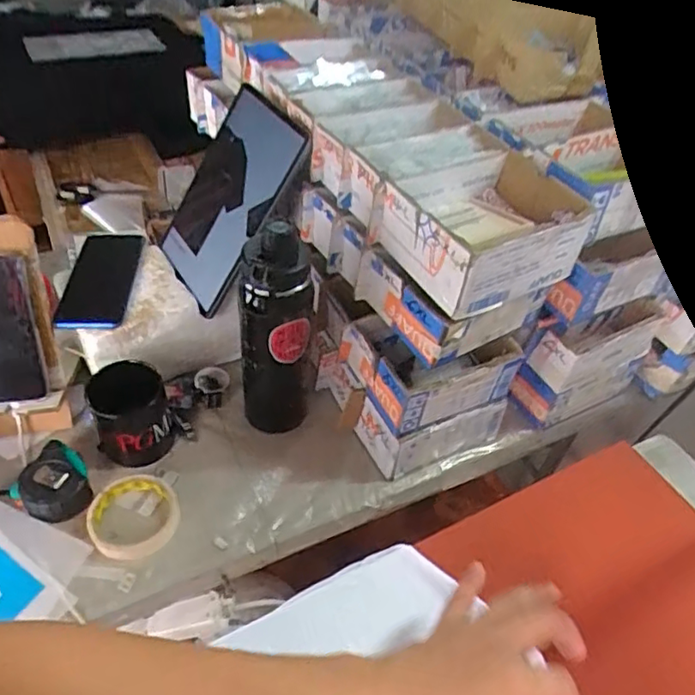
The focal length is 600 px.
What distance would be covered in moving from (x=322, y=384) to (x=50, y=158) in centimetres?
78.6

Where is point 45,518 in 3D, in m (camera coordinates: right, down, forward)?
(-0.323, 0.183, 0.646)

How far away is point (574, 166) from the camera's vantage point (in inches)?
27.51

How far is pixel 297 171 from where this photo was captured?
694mm

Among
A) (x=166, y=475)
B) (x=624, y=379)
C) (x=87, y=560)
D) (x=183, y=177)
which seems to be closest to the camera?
(x=87, y=560)

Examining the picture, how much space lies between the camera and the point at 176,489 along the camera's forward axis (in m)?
0.71

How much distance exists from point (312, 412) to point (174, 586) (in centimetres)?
27.9

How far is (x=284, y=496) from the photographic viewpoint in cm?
69.4

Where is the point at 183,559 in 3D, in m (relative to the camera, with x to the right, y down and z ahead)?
(-0.175, 0.225, 0.642)

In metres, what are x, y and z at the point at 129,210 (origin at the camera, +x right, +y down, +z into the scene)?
(-0.431, -0.271, 1.196)

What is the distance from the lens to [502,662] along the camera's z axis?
34.9cm

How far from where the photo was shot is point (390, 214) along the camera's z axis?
1.971 ft

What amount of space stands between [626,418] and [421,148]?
0.50 m

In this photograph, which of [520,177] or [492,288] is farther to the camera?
[520,177]

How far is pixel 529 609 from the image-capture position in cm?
38.8

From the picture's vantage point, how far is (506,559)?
1.709 ft

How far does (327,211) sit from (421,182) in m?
0.14

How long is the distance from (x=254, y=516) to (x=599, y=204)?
0.49 m

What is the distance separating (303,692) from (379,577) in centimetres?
18.5

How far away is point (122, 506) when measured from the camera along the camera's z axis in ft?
2.25

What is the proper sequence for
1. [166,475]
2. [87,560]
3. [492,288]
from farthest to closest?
[166,475]
[87,560]
[492,288]

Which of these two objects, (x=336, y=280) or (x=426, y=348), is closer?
(x=426, y=348)

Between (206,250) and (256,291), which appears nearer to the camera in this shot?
(256,291)
